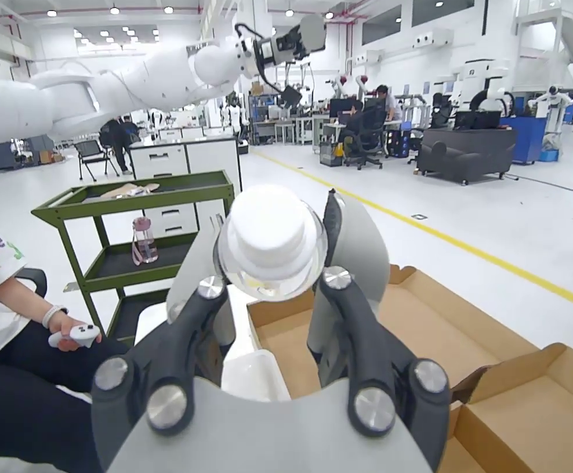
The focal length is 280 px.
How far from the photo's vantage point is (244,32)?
1.659 feet

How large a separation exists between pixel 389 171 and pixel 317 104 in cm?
283.7

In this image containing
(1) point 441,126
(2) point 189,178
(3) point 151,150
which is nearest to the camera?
(2) point 189,178

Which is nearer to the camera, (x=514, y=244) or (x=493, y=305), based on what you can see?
(x=493, y=305)

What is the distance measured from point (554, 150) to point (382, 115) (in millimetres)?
2750

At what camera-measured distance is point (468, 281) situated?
165.5 centimetres

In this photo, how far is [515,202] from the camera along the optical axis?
2716 millimetres

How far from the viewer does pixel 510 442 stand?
1.060ft

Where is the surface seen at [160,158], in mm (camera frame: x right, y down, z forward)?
(-835, -514, 1769)

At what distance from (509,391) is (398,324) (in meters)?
0.184

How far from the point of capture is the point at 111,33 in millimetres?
5820

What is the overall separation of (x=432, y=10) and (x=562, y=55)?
103.24 inches

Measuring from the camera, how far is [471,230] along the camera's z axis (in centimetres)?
222.8

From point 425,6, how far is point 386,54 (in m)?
1.203

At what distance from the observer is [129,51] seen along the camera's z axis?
236.40 inches

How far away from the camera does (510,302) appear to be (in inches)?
57.89

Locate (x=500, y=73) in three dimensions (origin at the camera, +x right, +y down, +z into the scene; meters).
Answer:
(2.492, -1.878, 2.961)

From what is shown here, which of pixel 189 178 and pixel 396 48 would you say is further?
pixel 396 48

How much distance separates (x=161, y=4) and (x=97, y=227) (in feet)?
23.424

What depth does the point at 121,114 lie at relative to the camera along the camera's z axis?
52.4cm

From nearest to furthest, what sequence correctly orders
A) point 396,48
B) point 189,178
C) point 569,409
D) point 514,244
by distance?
point 569,409
point 189,178
point 514,244
point 396,48

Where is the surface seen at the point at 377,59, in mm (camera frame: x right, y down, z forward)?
(2141, -4217, 6230)

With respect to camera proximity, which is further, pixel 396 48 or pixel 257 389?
pixel 396 48
